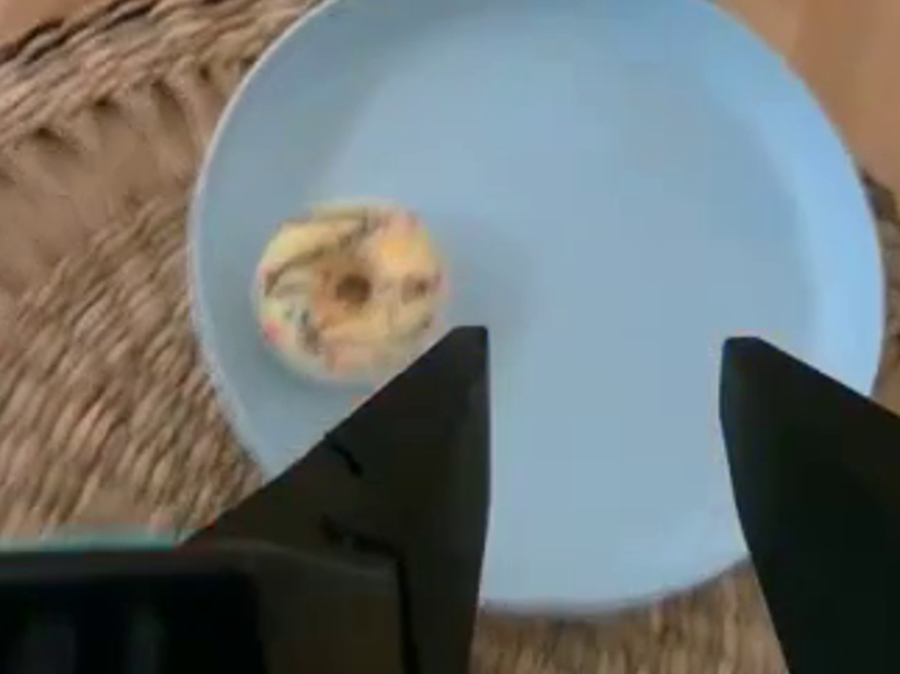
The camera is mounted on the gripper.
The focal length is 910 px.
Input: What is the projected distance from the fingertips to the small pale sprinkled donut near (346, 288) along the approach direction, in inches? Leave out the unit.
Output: 4.4
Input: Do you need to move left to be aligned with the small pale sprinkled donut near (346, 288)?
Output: yes
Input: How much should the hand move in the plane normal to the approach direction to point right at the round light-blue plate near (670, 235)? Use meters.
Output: right by 0.029, then down by 0.043
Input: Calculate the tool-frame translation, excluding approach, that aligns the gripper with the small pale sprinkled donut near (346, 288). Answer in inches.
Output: left by 2.3, then down by 1.6
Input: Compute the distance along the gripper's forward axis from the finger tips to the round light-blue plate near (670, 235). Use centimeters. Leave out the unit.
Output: 15.7
